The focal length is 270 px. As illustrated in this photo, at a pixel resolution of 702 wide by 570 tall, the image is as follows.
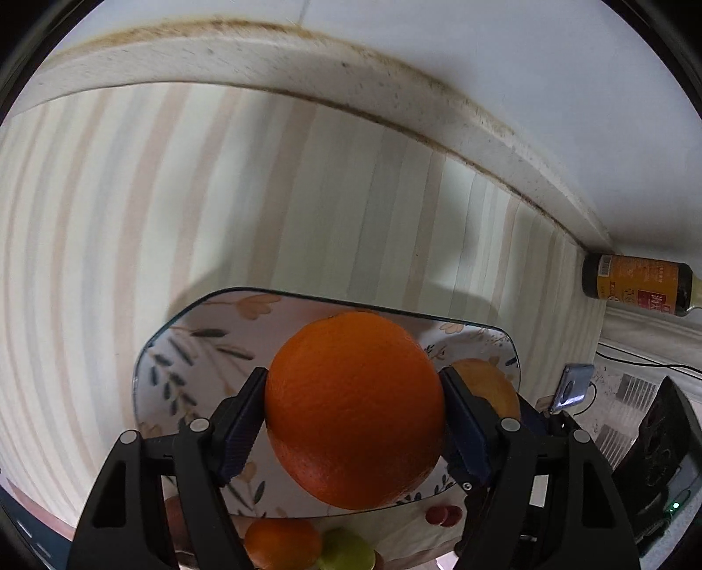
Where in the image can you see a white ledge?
(307, 57)

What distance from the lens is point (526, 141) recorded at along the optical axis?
0.132 m

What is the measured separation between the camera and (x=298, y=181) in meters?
0.136

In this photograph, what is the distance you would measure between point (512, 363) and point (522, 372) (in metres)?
0.078

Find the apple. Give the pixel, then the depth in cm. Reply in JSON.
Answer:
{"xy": [487, 386], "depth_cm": 12.4}

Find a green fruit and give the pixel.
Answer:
[347,555]

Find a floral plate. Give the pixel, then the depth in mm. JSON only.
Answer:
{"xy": [189, 347], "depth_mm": 114}

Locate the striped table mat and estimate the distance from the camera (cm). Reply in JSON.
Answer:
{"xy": [220, 197], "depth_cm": 12.3}

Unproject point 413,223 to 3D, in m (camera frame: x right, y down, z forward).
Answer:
(0.038, -0.047, 0.163)

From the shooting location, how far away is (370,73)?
0.327 feet

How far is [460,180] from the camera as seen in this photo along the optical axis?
0.170 metres

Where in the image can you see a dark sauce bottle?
(636, 285)

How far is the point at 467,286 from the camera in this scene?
0.186 m

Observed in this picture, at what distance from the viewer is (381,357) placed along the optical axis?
92 millimetres

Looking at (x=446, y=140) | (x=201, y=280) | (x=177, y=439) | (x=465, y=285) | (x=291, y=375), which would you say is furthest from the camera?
(x=465, y=285)

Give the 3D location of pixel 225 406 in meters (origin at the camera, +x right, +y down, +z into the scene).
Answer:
(-0.046, 0.039, 0.083)

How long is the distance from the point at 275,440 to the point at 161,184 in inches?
5.50

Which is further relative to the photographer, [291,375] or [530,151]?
[530,151]

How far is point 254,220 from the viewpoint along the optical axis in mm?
132

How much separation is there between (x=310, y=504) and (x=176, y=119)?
10.41 inches

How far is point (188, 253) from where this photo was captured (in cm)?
12.2

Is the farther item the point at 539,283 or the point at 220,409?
the point at 539,283

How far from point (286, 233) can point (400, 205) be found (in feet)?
0.234
